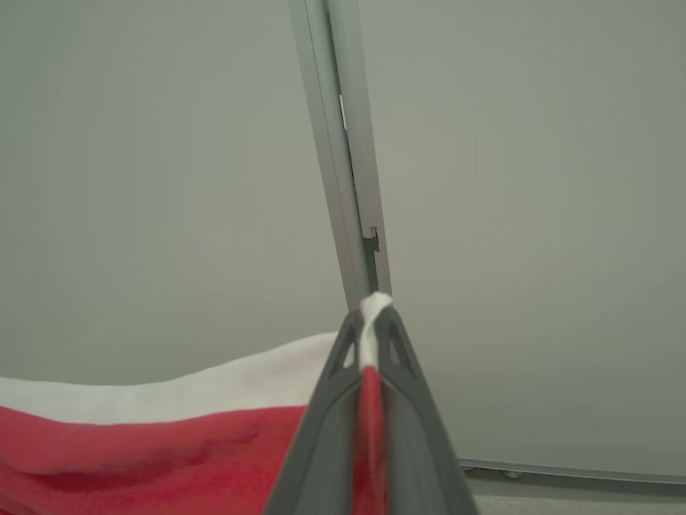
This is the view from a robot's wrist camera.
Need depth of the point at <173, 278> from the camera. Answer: The z-distance from the camera to the point at <173, 278> is 60.3 cm.
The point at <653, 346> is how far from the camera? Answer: Seen from the camera, the point at <653, 346> lies at a depth of 41.8 cm.
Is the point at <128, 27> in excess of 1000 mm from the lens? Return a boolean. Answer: false
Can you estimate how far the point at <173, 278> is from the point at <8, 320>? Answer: The distance of the point at <8, 320> from the point at <173, 278> is about 47.1 cm.
